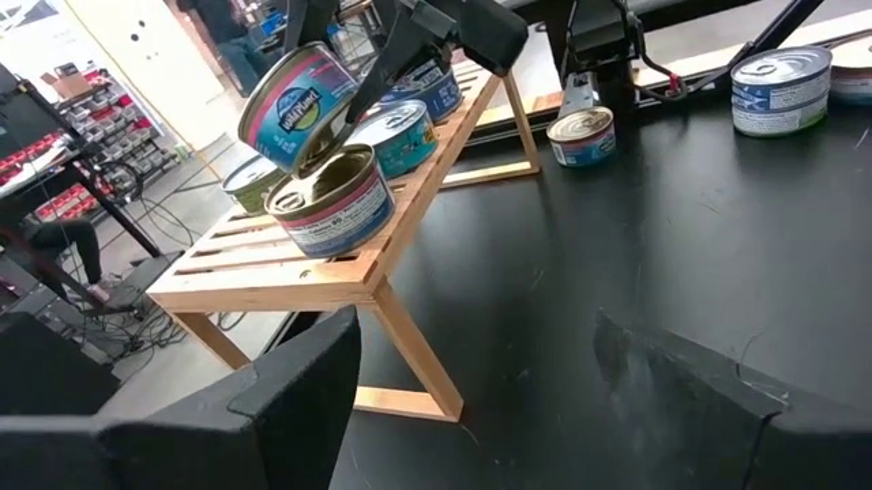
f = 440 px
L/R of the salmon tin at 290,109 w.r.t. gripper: left
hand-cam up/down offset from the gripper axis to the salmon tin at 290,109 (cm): up: 4.4
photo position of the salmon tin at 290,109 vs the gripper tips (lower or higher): higher
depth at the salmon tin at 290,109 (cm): 26.4
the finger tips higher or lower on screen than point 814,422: higher
